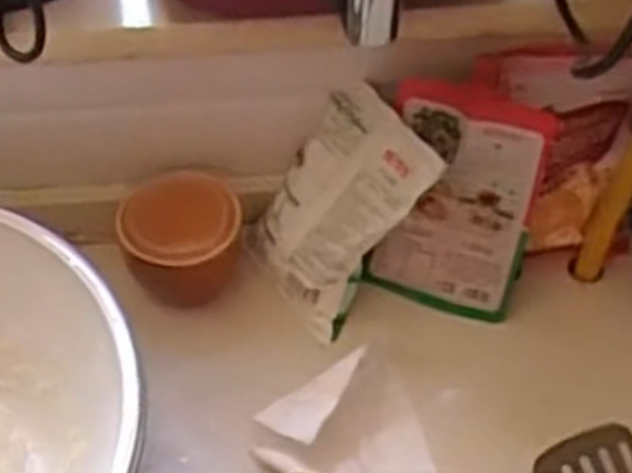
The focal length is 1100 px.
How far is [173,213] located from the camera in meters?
0.778

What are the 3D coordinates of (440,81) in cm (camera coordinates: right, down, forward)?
(8.3, -10.3, 74.9)

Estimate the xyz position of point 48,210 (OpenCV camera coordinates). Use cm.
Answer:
(-20.2, -2.0, 81.9)

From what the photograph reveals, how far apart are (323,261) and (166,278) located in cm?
11.5

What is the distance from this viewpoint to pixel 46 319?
0.712 m

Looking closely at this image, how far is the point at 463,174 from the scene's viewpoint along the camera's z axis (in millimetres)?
763

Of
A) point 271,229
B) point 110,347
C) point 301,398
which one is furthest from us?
point 271,229

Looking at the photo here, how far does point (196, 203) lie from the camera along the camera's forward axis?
0.780m

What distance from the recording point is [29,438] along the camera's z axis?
0.711m

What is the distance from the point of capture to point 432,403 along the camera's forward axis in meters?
0.769

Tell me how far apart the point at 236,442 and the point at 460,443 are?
152mm

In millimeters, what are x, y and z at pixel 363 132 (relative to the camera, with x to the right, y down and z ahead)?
(32, -71, 766)

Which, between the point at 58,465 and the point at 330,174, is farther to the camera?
the point at 330,174

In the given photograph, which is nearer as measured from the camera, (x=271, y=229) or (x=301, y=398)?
(x=301, y=398)

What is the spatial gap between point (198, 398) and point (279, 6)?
28.0 centimetres

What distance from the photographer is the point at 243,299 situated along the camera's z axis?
801 mm

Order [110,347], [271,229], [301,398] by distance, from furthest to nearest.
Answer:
[271,229] → [301,398] → [110,347]

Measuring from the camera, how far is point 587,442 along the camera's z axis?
2.282ft

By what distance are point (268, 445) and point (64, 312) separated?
0.158 meters

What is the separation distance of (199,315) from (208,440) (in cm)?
9.7

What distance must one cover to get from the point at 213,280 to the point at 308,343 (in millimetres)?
84

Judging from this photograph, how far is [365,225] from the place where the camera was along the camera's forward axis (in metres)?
0.751
